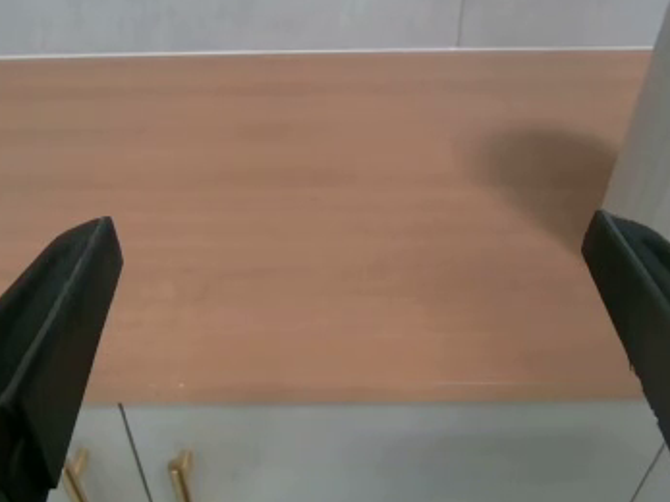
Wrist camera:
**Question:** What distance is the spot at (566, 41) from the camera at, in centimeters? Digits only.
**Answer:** 88.3

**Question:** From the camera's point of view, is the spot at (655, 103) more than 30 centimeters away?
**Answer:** yes

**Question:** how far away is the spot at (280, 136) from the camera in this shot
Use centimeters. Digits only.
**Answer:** 65.9

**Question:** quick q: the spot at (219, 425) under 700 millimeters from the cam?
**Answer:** yes

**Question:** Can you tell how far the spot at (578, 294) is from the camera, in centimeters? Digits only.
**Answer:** 45.6

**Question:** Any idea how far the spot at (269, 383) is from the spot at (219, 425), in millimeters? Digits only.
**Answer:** 63

